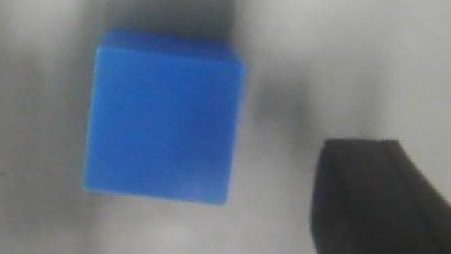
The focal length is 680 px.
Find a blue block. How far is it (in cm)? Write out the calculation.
Location: (167, 118)
Endpoints: (155, 198), (173, 36)
Span in the image = sqrt((173 - 155)^2 + (198 - 36)^2) = 163 px
Actual span: about 4.3 cm
Depth = focal length * actual span / span in the image = 680 * 4.3 / 163 = 17.9 cm
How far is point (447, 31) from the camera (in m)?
0.194
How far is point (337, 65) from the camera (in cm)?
19.6
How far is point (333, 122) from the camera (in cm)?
19.9
